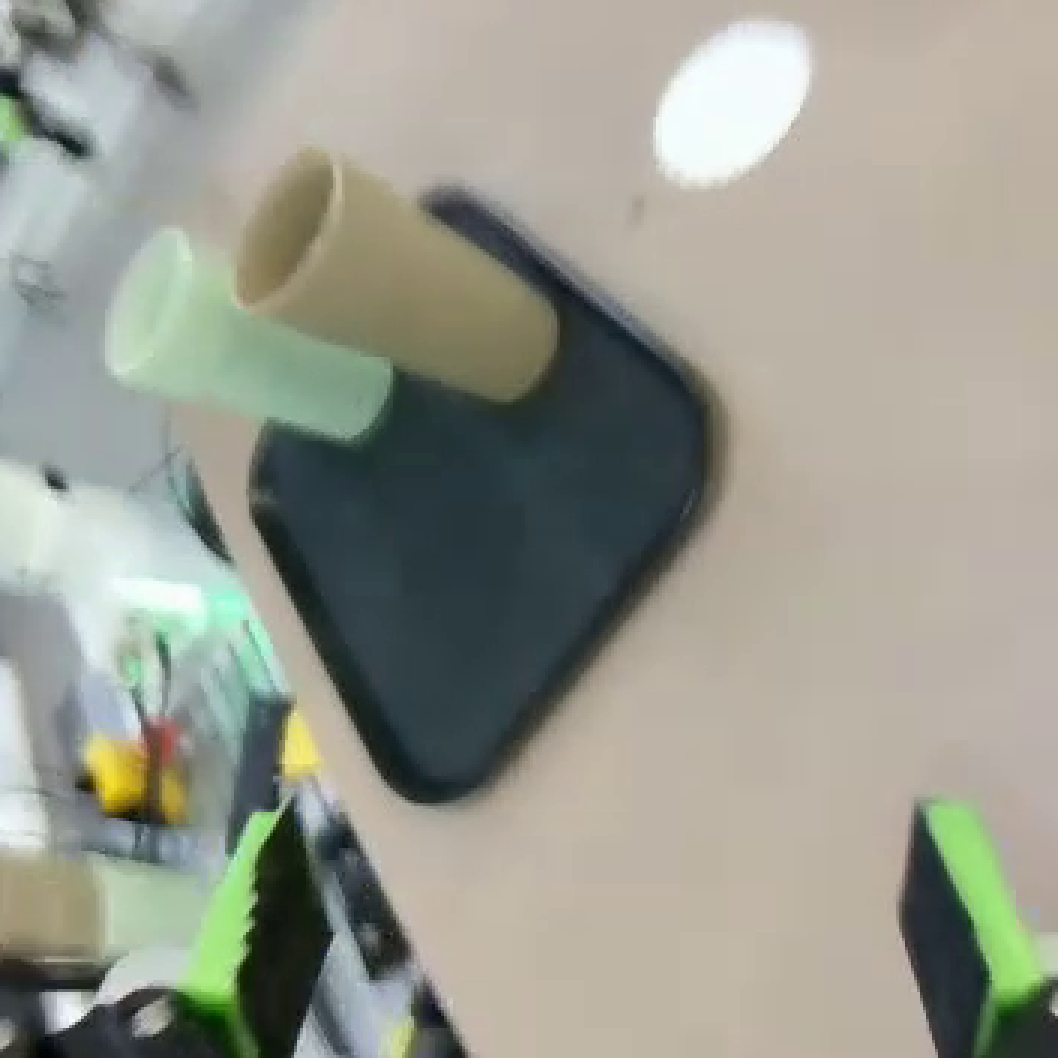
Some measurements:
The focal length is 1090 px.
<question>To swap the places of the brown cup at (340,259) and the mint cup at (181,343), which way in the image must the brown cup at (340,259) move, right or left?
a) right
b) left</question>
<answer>b</answer>
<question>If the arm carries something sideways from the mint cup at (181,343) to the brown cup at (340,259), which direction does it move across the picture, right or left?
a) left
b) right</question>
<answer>b</answer>
